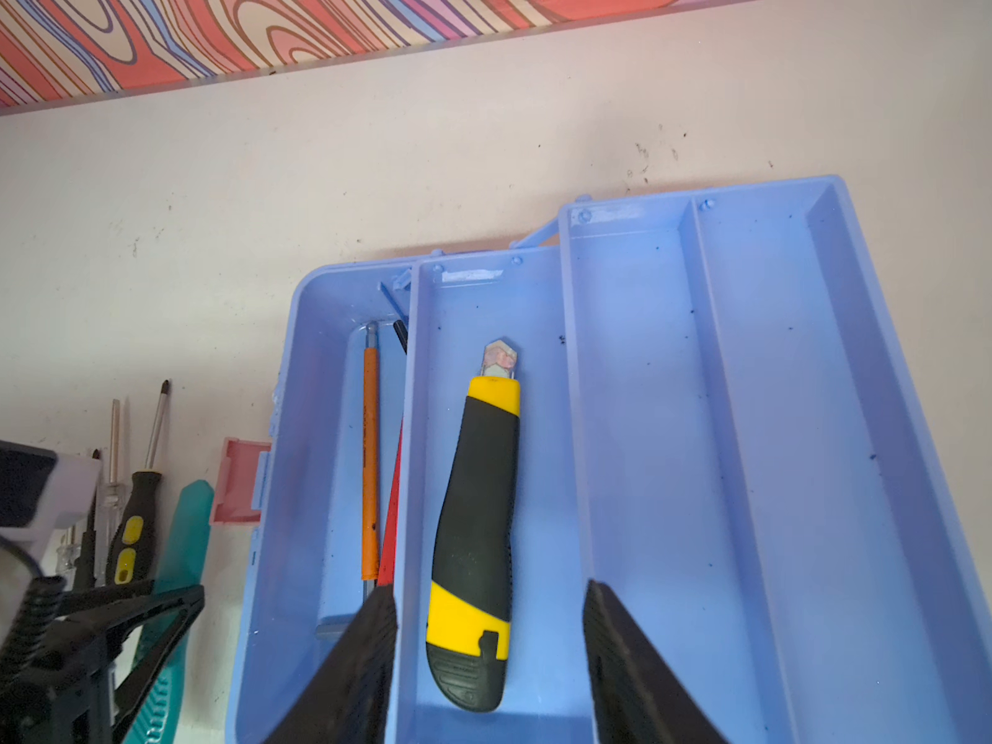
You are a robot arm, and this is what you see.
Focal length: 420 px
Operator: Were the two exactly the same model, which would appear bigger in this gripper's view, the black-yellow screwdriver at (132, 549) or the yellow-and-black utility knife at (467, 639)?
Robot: The yellow-and-black utility knife
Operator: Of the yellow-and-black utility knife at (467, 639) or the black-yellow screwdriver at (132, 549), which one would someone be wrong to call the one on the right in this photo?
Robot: The black-yellow screwdriver
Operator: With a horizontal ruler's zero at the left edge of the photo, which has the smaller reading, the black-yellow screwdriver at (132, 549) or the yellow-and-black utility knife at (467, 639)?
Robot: The black-yellow screwdriver
